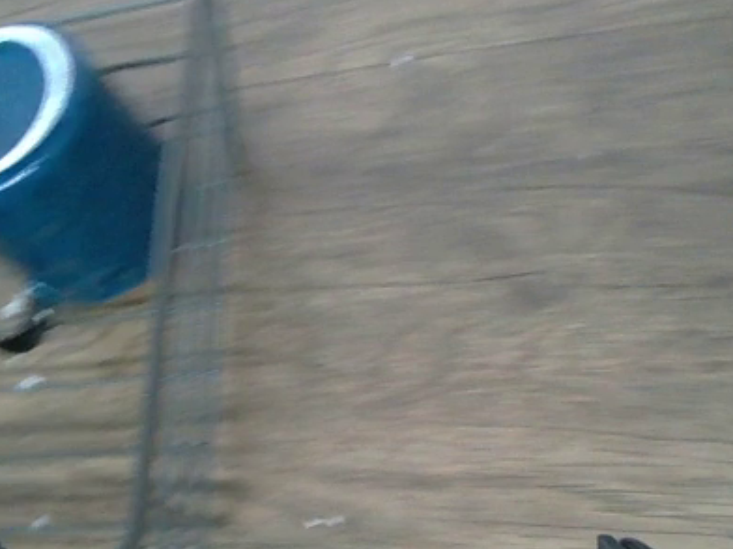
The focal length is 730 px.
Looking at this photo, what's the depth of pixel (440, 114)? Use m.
0.354
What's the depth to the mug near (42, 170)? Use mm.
248
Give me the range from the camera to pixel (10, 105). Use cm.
25.5
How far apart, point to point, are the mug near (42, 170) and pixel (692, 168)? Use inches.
10.2
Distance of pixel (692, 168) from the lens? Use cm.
31.9
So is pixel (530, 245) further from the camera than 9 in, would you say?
yes
